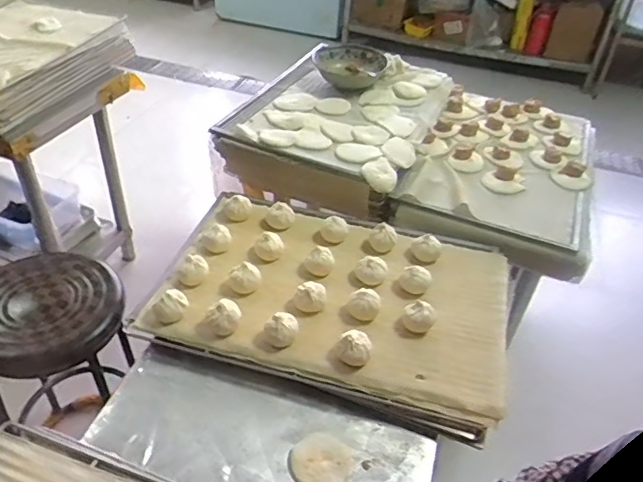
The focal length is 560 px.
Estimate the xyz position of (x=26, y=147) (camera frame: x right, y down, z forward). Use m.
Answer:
(-0.772, -0.244, 1.461)

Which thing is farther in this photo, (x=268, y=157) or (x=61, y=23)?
(x=61, y=23)

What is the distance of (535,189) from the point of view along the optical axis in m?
1.31

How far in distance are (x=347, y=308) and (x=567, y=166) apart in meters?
0.79

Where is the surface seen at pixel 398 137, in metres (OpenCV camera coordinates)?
(0.184, -0.246, 1.329)

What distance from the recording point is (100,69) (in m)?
1.67

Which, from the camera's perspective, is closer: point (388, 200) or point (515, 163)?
point (388, 200)

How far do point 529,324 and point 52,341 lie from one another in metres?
1.87

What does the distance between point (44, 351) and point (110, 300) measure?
6.39 inches

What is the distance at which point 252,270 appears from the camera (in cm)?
97.1

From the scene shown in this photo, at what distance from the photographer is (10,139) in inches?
55.91

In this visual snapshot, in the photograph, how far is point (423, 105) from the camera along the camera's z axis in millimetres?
1488

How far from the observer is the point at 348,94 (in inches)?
57.56

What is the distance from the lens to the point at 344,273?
1.06 m

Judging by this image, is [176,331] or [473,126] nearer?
[176,331]

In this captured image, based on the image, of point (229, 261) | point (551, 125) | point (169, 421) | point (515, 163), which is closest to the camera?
point (169, 421)

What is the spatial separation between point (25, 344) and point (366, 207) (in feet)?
2.44

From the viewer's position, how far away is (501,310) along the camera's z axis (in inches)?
39.78

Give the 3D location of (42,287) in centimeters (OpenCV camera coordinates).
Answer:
(-59.8, 9.9, 119.6)

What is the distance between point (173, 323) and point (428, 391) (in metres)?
0.42

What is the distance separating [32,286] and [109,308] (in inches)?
7.18

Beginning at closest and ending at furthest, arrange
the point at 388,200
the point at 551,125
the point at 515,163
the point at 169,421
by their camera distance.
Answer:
1. the point at 169,421
2. the point at 388,200
3. the point at 515,163
4. the point at 551,125

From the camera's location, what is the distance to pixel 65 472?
73.8 cm
